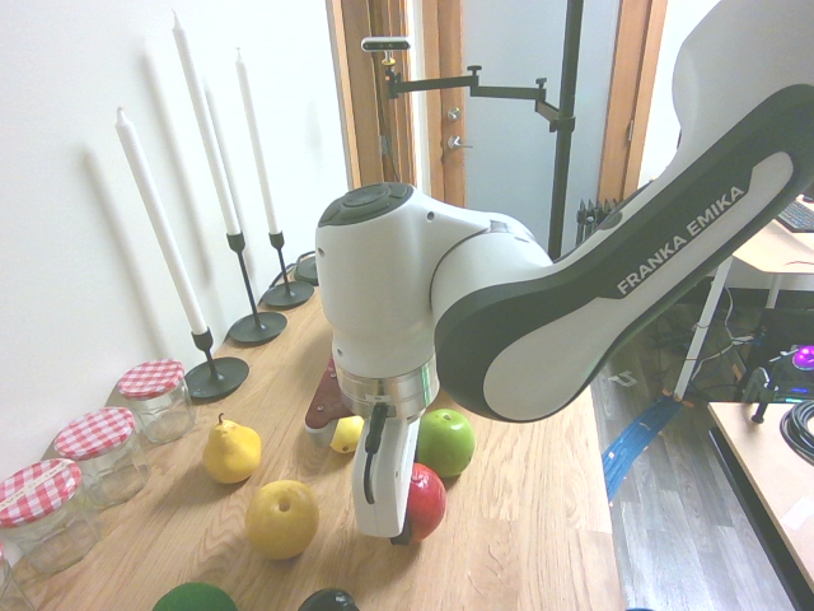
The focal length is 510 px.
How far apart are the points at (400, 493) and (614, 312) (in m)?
0.216
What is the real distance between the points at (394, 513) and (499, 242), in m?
0.218
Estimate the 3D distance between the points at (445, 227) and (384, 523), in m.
0.231
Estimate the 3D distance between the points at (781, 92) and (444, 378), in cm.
23.8
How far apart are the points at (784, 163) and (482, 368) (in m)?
0.194
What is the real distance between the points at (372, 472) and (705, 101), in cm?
31.5
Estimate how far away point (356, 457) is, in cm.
38.5
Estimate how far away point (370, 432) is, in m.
0.384
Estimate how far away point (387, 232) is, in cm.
33.3
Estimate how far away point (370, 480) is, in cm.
36.2
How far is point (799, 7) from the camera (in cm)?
27.6
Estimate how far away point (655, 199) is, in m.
0.274
